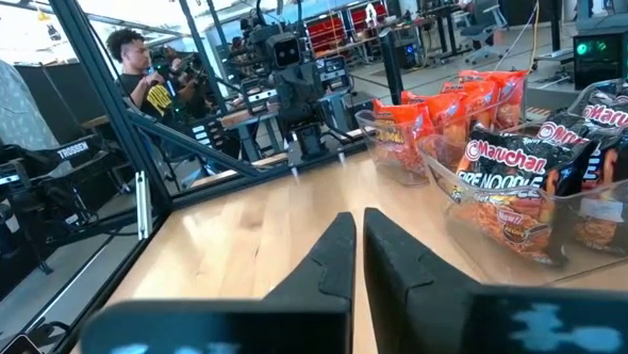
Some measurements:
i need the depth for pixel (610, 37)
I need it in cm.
253.9 cm
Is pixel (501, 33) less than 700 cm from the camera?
Yes
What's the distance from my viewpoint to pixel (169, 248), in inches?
22.5 in
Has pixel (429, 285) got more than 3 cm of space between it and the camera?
Yes
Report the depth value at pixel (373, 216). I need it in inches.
4.0 in
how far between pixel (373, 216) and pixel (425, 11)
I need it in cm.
472.1 cm
